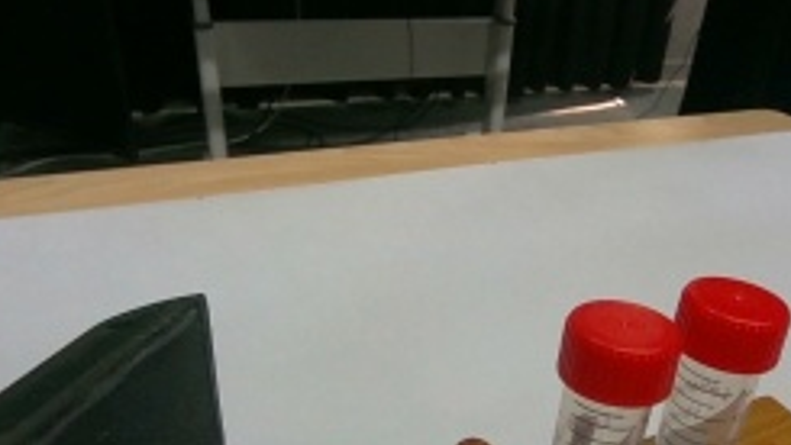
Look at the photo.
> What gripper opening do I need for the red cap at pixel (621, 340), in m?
It measures about 0.020 m.
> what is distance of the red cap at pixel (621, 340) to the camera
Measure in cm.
Maybe 11.8 cm.
